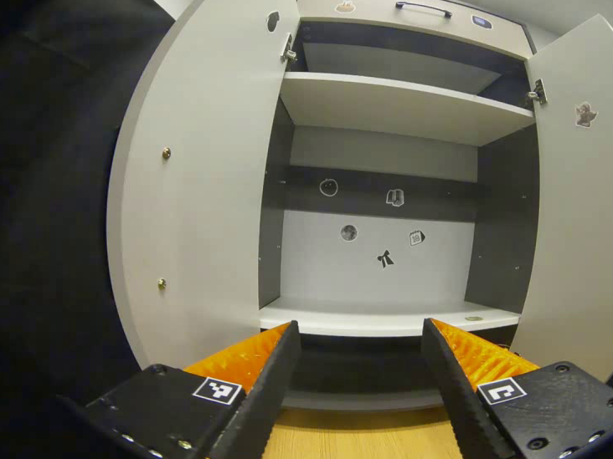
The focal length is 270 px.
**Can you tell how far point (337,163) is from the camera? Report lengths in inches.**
23.0 in

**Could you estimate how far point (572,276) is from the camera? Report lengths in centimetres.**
21.4 cm

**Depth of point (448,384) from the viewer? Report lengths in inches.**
3.1 in

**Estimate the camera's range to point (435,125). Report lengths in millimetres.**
430 mm

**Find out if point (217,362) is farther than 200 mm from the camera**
no

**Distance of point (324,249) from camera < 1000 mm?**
yes

